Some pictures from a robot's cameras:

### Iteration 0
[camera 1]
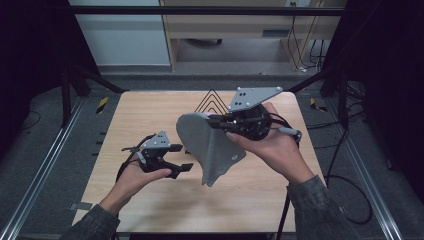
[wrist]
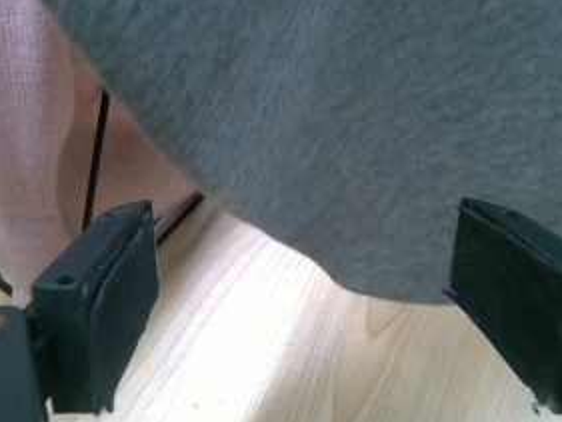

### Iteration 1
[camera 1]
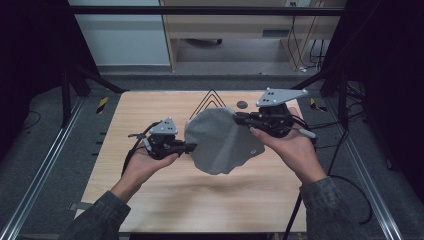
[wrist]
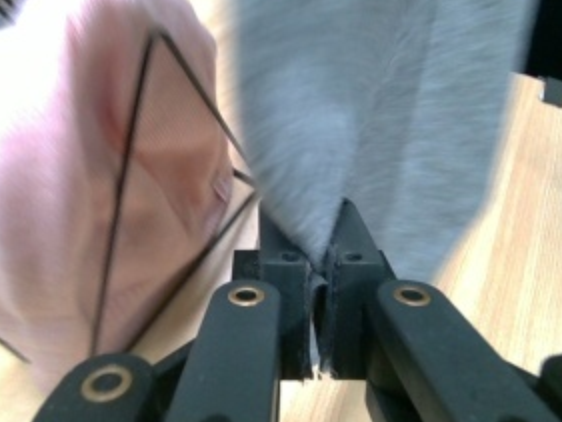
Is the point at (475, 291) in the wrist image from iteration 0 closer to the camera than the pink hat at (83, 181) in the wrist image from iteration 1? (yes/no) yes

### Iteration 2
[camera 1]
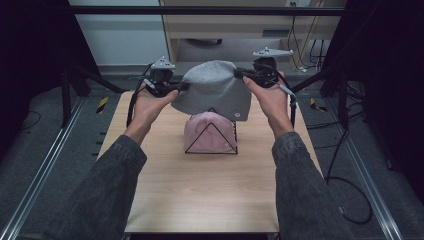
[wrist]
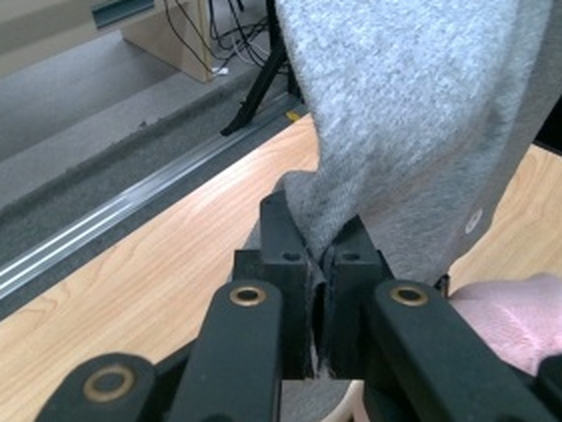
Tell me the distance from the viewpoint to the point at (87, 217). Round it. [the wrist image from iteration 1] about 15cm
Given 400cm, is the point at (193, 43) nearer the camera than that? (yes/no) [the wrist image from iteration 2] yes
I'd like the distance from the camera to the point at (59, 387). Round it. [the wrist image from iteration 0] about 6cm
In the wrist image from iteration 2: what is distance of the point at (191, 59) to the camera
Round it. about 161cm
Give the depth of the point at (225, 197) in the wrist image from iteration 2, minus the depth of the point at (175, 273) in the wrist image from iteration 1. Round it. 20cm
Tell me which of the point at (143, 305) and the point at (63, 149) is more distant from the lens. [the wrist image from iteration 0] the point at (63, 149)
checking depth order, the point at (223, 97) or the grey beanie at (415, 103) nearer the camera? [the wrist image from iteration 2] the grey beanie at (415, 103)
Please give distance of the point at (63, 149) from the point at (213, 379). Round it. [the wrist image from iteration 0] about 13cm
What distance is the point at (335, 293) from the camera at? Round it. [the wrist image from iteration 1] about 8cm
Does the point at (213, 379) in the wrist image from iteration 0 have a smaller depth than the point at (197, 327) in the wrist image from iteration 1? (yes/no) yes
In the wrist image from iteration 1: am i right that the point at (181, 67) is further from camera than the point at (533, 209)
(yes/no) no
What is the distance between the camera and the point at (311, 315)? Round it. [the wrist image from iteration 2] about 9cm
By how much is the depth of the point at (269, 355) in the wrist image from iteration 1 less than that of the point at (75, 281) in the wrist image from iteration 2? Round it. 33cm
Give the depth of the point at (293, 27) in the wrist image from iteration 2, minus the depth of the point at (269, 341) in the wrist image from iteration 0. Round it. -15cm
